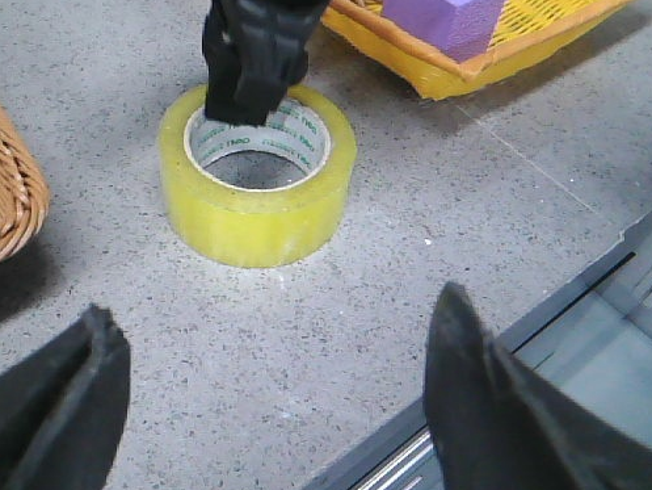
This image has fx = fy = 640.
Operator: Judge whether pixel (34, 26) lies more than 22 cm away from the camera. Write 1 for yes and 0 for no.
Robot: 1
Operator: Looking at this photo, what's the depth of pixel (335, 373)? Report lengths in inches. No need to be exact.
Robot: Looks like 13 in.
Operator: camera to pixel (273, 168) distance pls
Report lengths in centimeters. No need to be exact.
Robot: Its depth is about 41 cm.
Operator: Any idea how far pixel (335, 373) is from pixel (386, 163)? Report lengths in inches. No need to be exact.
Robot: I get 6 in.
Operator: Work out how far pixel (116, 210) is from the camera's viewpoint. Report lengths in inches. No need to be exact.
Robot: Roughly 15 in.
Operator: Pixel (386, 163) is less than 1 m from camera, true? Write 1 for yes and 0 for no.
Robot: 1
